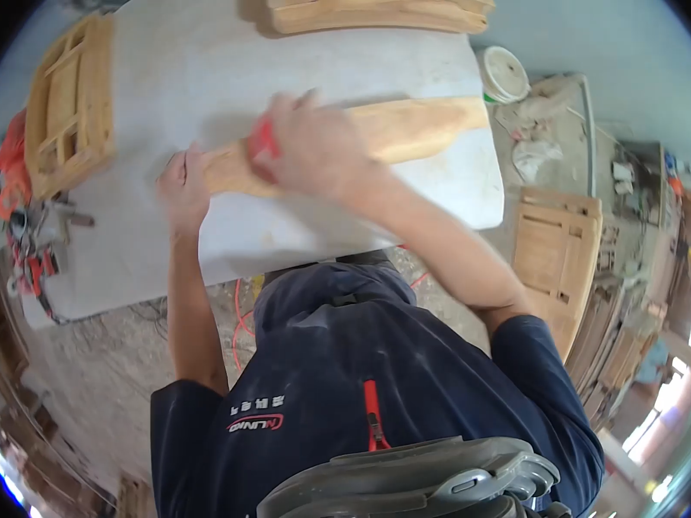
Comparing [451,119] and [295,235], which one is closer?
[451,119]

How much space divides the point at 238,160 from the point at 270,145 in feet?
0.359

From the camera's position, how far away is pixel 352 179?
0.243 m

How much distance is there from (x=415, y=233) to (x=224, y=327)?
1.362 m

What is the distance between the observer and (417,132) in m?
0.367

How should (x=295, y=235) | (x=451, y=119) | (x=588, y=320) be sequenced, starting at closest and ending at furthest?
(x=451, y=119) → (x=295, y=235) → (x=588, y=320)

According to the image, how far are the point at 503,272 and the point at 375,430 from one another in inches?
8.85

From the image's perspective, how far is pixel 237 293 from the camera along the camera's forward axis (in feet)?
4.297

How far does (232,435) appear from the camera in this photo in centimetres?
17.5

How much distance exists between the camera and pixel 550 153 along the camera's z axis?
1164 mm

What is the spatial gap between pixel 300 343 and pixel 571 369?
2.352 m

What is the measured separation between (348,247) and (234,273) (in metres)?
0.287

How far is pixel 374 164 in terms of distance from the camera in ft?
0.814

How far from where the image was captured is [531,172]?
4.400 feet

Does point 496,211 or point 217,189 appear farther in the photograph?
point 496,211

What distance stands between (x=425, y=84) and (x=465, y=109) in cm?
27.2

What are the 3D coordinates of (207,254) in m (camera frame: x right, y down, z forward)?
(-0.320, -0.012, 0.560)

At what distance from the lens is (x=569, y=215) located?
1.099 metres

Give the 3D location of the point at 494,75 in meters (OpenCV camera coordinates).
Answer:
(0.656, -0.832, 0.838)

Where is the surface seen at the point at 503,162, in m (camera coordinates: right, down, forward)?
(0.980, -0.612, 1.373)

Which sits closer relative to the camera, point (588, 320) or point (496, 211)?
point (496, 211)

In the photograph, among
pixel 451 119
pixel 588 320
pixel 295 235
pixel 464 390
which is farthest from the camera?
pixel 588 320

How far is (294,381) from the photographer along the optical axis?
8.32 inches
